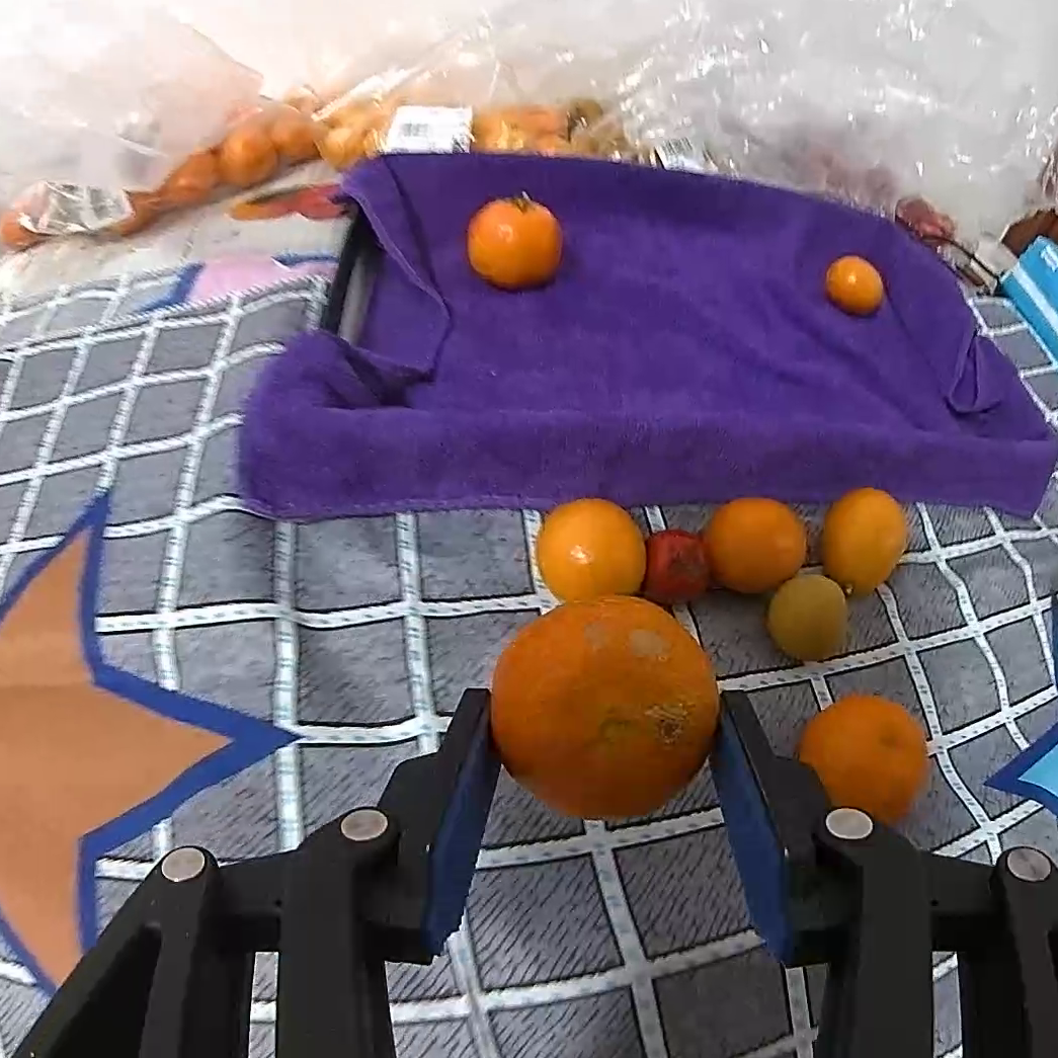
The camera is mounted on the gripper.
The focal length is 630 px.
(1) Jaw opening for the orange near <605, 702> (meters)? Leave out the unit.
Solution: 0.039
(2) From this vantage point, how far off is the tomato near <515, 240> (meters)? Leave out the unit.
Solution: 0.243
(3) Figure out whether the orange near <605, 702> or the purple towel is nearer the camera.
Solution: orange
